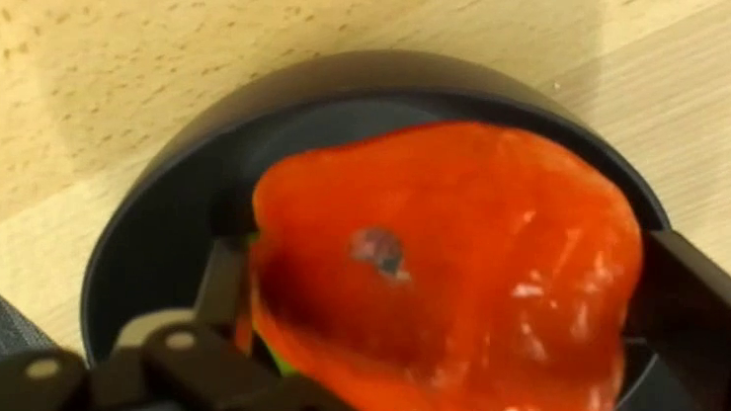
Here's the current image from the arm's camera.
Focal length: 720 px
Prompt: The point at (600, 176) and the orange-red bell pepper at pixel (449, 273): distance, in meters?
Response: roughly 0.039 m

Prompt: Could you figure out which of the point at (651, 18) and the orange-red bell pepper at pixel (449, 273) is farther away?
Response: the point at (651, 18)

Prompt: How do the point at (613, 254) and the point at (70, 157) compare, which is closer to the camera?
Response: the point at (613, 254)

